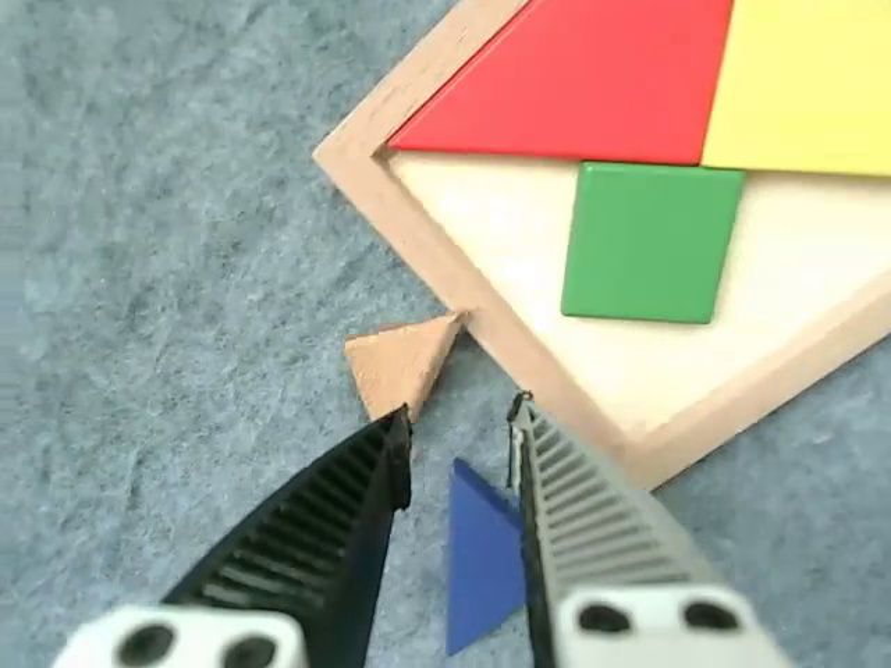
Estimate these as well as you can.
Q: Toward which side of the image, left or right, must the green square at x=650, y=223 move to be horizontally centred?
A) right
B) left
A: B)
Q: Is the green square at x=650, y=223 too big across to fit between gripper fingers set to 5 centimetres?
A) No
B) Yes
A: A)
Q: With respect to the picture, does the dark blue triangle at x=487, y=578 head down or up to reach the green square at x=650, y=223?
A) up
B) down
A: A)
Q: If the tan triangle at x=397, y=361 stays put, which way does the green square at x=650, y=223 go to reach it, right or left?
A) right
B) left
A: B)
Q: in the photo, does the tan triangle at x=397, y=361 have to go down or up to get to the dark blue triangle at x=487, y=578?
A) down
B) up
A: A)
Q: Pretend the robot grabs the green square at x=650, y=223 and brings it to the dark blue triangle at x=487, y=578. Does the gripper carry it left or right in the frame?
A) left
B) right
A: A)
